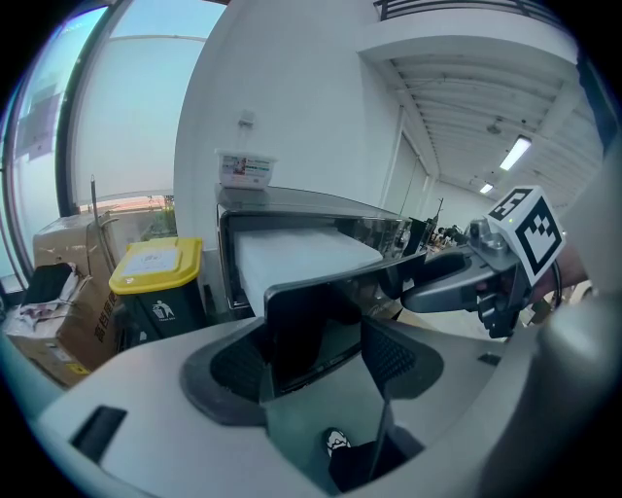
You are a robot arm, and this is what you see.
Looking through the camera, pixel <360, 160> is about 1.385 m away.
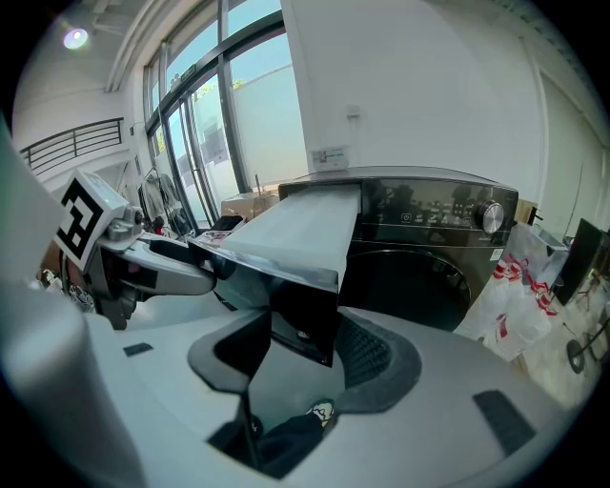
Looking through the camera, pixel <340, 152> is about 0.460 m away.
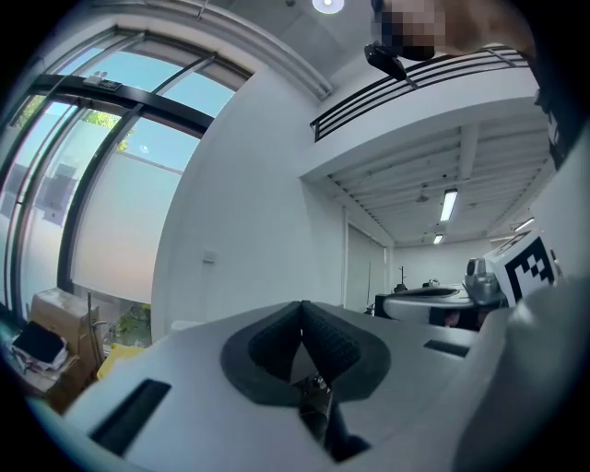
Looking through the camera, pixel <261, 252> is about 1.241 m away.
